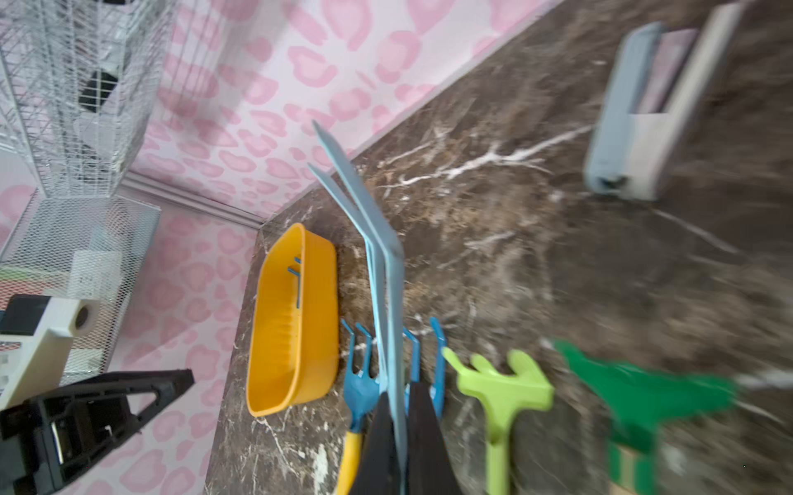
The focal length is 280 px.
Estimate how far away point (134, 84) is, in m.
0.283
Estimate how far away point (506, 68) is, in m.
0.293
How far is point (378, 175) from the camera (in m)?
0.420
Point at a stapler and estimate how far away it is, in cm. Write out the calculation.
Pixel: (662, 78)
Edge pixels: (613, 68), (696, 107)
Apparent span = √((696 − 613)² + (107 − 68)²) = 92 px
True span ≈ 5.3 cm
Depth = focal length × true span / apparent span = 280 × 5.3 / 92 = 16.1 cm
